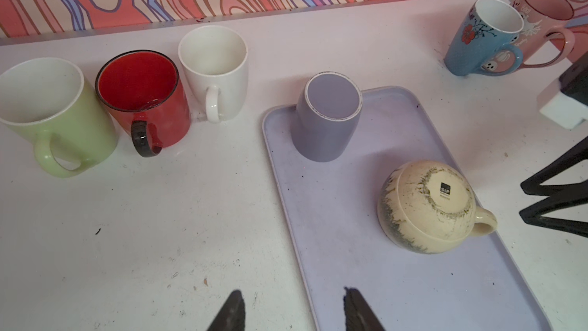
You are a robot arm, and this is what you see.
Prompt: To increase the gap between the pale green mug at pixel (43, 100) and the black handle by moving only the pale green mug at pixel (43, 100), do I sweep it right or left in the image?
Response: left

Prompt: A stop to keep the grey-lilac mug at pixel (330, 102) from being dragged toward the gripper should go on which side of the grey-lilac mug at pixel (330, 102), right or left, in the camera's view?
Response: left

Prompt: Suppose the image is mirrored across its vertical midline. Is the pale green mug at pixel (43, 100) then right or left of centre?
Response: right

Prompt: If someone looked at this image through the back of the sheet, on which side of the white mug at pixel (212, 50) would they see the grey-lilac mug at pixel (330, 102), right or left?
Response: left

